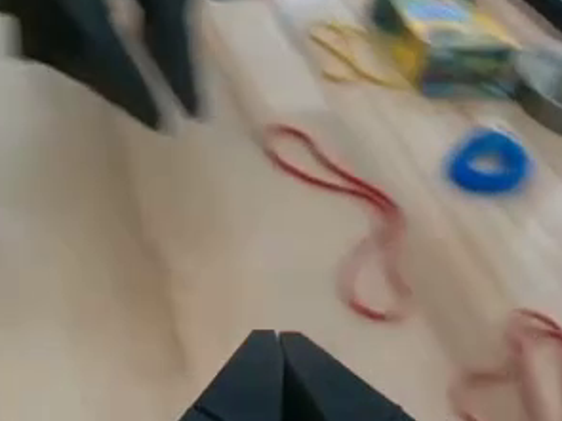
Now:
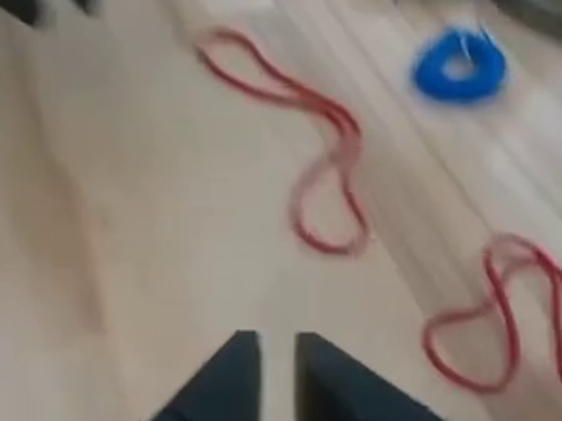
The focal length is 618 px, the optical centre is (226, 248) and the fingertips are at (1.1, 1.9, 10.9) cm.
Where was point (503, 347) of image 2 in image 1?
[525, 407]
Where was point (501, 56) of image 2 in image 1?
[526, 154]
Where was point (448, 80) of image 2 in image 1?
[479, 175]
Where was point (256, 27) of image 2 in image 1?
[312, 124]
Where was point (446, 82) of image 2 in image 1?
[478, 176]
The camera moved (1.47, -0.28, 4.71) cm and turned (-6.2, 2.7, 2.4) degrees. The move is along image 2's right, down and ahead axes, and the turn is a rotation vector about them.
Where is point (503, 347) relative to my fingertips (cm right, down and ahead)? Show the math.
Match in image 1: (525, 407)
Lens distortion: small
Without the rotation = (525, 407) rotated by (6.2, -2.7, -2.4) degrees = (489, 323)
Disparity in y = 323 - 347 = -24 px
Pixels from centre = 323 - 248 = 75 px
Depth = (focal length * move down - pixels from centre * move ahead) / disparity = (618 * (-0.28) - 75 * 4.71) / (-24) = (-173.04 - 353.25) / (-24) = -526.29 / (-24) = 21.9 cm
Right of the camera = (x - centre x) * depth / focal length = (503 - 226) * 21.9 / 618 = 9.8 cm
Down from the camera = (y - centre y) * depth / focal length = (347 - 248) * 21.9 / 618 = 3.5 cm
Offset = (right, down, depth) - fingertips = (9.8, 3.5, 21.9) - (1.1, 1.9, 10.9) = (8.7, 1.6, 11.0) cm
Would closing now pinch that exact spot? no
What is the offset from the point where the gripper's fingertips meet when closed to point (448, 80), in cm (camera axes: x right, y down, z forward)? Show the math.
Match in image 1: (479, 175)
Lens distortion: small
Without the rotation = (479, 175) rotated by (6.2, -2.7, -2.4) degrees = (446, 98)
Disparity in y = 98 - 80 = 18 px
Pixels from centre = 98 - 248 = -150 px
Depth = (focal length * move down - pixels from centre * move ahead) / disparity = (618 * (-0.28) - (-150) * 4.71) / 18 = (-173.04 - (-706.5)) / 18 = 533.46 / 18 = 29.6 cm
Right of the camera = (x - centre x) * depth / focal length = (448 - 226) * 29.6 / 618 = 10.6 cm
Down from the camera = (y - centre y) * depth / focal length = (80 - 248) * 29.6 / 618 = -8.0 cm
Offset = (right, down, depth) - fingertips = (10.6, -8.0, 29.6) - (1.1, 1.9, 10.9) = (9.5, -9.9, 18.7) cm
Would closing now pinch that exact spot? no
